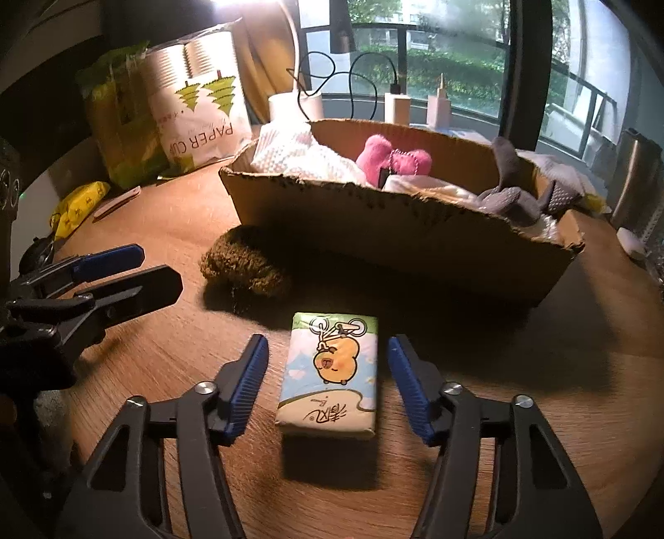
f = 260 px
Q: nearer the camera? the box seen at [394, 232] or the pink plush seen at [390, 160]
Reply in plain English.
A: I'd say the box.
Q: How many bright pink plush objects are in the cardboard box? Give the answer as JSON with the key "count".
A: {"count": 1}
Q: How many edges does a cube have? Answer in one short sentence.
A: A cube has twelve edges.
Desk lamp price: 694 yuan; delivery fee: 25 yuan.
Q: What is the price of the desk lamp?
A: The desk lamp costs 694 yuan.
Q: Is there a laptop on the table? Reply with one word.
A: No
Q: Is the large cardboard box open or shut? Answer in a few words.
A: Open at the top
